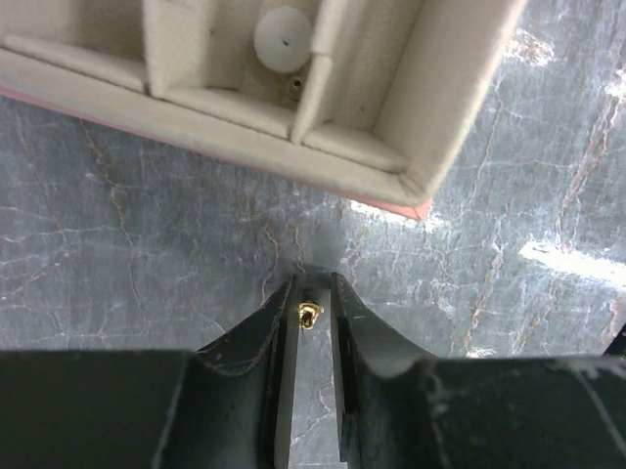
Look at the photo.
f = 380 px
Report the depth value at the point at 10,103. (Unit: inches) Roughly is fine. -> The distance from the camera to the point at 10,103 comes out to 5 inches.
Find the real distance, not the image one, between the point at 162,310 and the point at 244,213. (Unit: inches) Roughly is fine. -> The estimated distance from the point at 244,213 to the point at 162,310 is 2 inches.
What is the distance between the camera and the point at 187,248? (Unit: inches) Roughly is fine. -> The z-distance from the camera to the point at 187,248 is 6 inches.
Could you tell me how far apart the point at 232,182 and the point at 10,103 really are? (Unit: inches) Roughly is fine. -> The estimated distance from the point at 10,103 to the point at 232,182 is 3 inches.
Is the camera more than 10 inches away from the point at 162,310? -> No
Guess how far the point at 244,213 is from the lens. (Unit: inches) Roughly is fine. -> The camera is separated from the point at 244,213 by 6 inches.
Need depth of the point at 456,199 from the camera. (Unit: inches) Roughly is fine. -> Seen from the camera, the point at 456,199 lies at a depth of 6 inches.
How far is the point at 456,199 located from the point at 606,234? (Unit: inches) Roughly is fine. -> In the real scene, the point at 456,199 and the point at 606,234 are separated by 3 inches, point to point.
